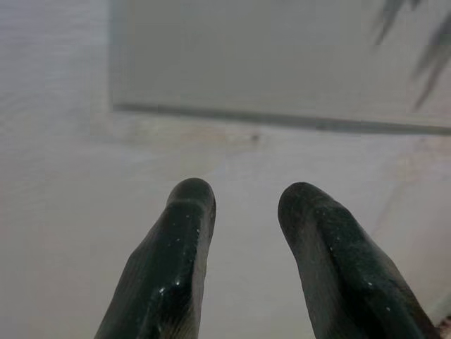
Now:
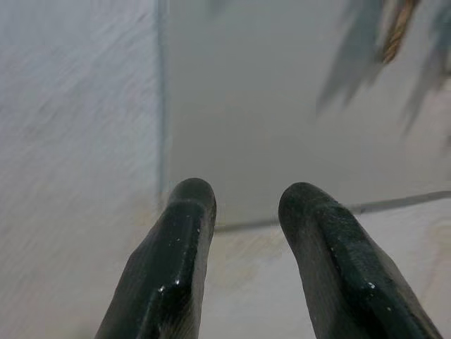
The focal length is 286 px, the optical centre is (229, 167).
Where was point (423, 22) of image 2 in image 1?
out of view
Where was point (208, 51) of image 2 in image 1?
out of view
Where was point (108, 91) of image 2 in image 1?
out of view
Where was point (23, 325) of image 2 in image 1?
[53, 175]
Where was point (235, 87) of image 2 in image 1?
out of view
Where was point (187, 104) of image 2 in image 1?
out of view
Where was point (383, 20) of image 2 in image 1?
out of view
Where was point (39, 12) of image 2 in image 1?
out of view
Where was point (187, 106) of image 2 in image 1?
out of view
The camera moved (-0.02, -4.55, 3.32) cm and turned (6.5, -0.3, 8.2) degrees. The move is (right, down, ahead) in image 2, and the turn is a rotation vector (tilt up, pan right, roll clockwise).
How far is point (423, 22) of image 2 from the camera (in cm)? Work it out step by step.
In image 1: out of view, so can't triangulate
Depth by eye ≈ 16.7 cm
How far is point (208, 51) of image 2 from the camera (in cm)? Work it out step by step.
In image 1: out of view, so can't triangulate
Depth by eye ≈ 13.5 cm
